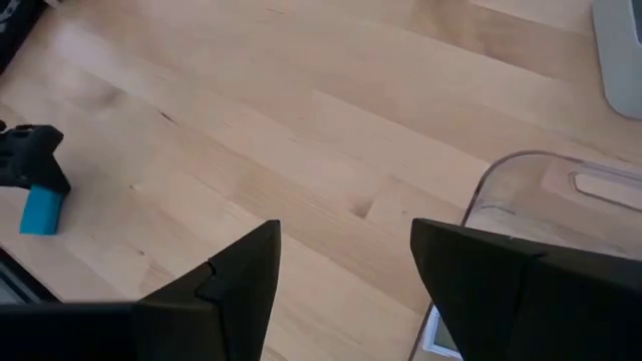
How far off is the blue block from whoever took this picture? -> 14.3 inches.
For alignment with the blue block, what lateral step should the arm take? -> 12.8 inches to the left.
